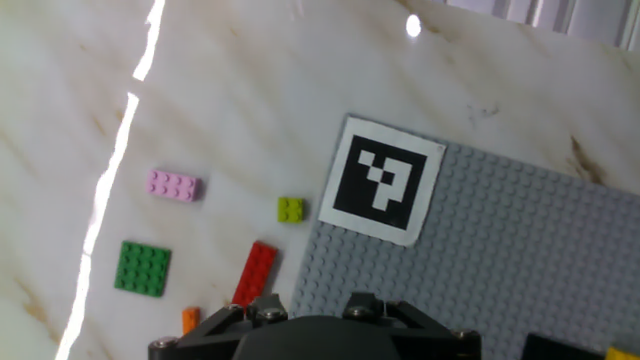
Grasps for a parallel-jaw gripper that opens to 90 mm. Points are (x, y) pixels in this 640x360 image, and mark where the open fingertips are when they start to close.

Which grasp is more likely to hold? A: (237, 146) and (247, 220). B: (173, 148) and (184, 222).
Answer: B

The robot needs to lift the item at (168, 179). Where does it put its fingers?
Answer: [[169, 213], [180, 157]]

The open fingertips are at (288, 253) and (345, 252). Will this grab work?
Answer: No

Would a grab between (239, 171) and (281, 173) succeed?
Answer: No

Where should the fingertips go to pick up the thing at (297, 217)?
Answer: [[262, 209], [318, 211]]

